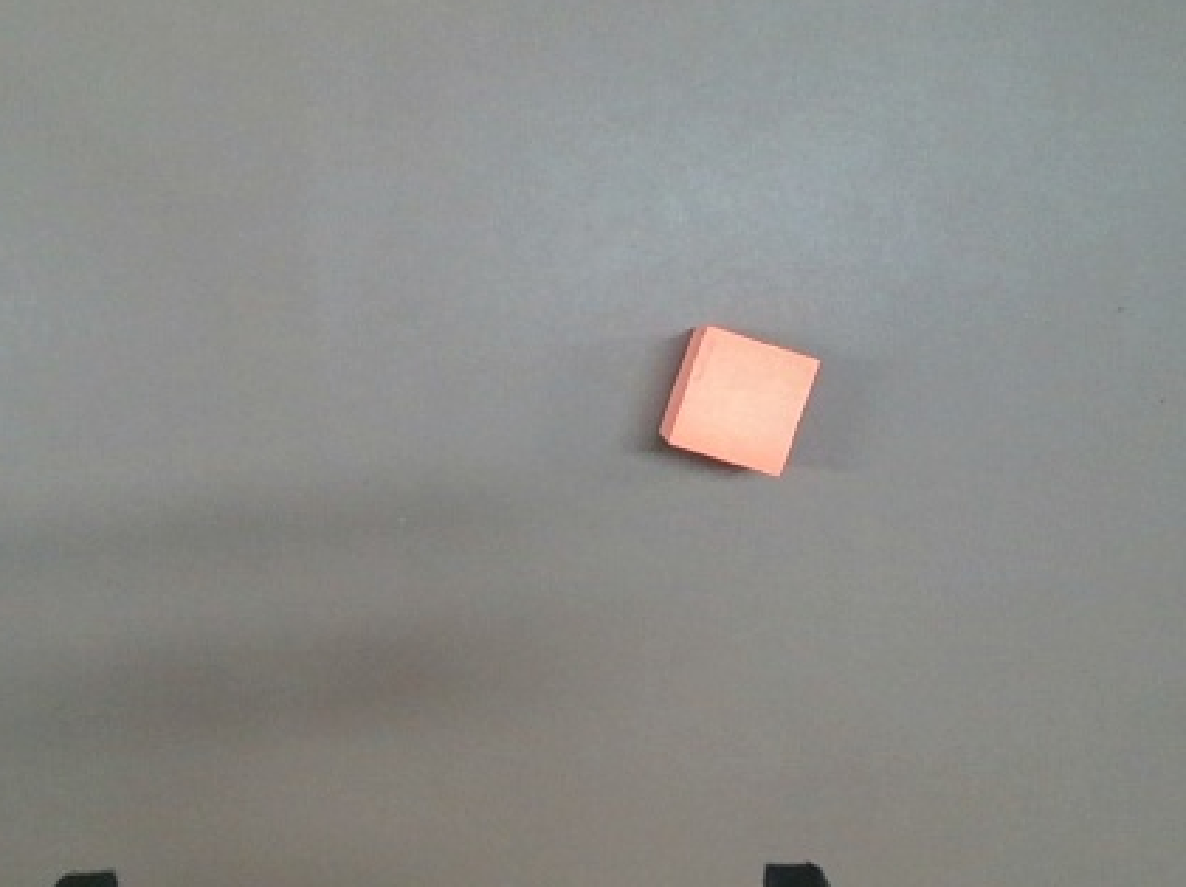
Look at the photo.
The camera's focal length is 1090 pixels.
Hey, how wide's the orange block? -> Approx. 6.7 cm.
How far away does the orange block sit from the point where this was shot? -> Approx. 56.0 cm.
